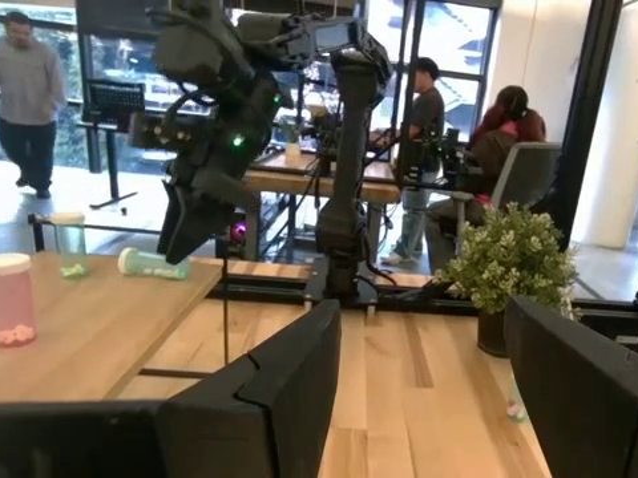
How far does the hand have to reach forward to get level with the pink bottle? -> 166 mm along the approach axis.
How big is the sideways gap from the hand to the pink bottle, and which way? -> Roughly 266 mm left.
